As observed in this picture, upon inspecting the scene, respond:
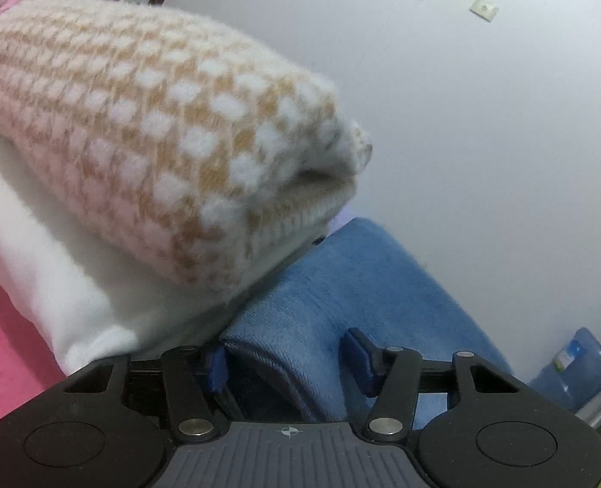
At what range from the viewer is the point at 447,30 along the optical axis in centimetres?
83.7

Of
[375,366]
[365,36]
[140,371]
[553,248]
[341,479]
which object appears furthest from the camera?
[365,36]

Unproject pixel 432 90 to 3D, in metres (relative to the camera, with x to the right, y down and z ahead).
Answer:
(0.431, -0.505, 0.901)

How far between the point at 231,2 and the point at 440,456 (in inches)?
61.07

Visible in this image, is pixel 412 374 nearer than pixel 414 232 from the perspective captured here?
Yes

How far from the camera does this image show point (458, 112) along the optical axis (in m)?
0.884

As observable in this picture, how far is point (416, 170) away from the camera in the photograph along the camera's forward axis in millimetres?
969

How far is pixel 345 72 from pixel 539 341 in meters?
1.173

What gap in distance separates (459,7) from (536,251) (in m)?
0.886

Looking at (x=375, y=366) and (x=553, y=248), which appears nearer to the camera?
(x=375, y=366)

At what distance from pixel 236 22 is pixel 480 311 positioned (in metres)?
1.454

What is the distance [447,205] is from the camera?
950mm

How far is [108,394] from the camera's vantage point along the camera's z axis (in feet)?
0.211

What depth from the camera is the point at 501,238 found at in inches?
35.36

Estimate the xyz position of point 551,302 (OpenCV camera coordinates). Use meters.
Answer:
(0.873, 0.189, 0.850)

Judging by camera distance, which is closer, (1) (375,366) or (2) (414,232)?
(1) (375,366)

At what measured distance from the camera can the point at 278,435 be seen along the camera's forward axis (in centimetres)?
5.8

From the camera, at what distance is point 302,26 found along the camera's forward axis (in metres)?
1.008

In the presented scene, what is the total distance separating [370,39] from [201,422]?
1185mm

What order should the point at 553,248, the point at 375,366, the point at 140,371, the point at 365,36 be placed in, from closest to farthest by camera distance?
the point at 140,371, the point at 375,366, the point at 553,248, the point at 365,36

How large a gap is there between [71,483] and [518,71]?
123.9 cm

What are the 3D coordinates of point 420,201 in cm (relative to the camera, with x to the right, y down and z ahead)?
(38.6, -13.8, 98.1)

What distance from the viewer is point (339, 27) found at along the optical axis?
0.964 meters
